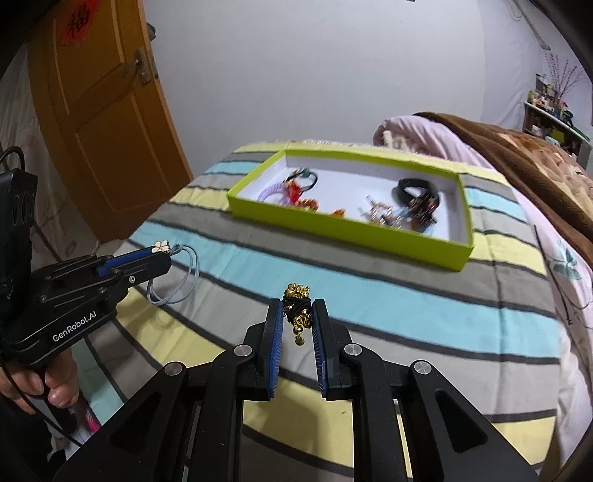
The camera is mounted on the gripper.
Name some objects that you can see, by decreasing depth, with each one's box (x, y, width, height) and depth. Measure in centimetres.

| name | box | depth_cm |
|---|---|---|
| black hair tie | [285, 168, 33, 24] | 33.1 |
| green white box | [227, 143, 247, 128] | 32.8 |
| purple coiled hair tie | [257, 182, 32, 23] | 31.2 |
| black hair tie | [395, 178, 45, 53] | 21.0 |

